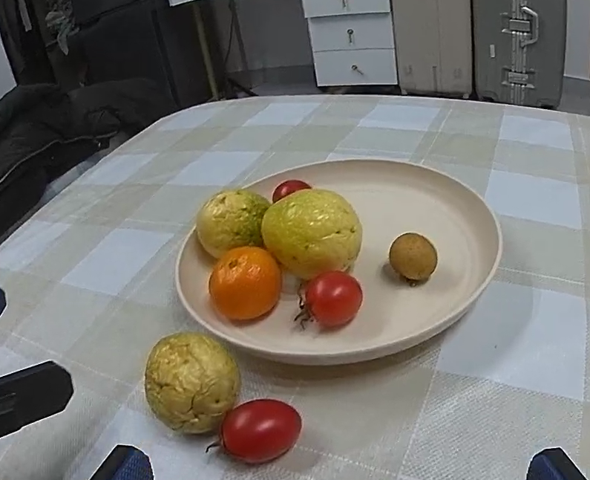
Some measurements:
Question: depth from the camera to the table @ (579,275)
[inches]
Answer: 9.7 inches

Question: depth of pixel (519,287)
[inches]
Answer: 9.7 inches

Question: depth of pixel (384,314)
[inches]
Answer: 9.6 inches

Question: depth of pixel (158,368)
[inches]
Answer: 7.4 inches

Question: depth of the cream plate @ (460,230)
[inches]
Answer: 11.4 inches

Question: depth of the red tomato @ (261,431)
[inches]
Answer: 7.0 inches

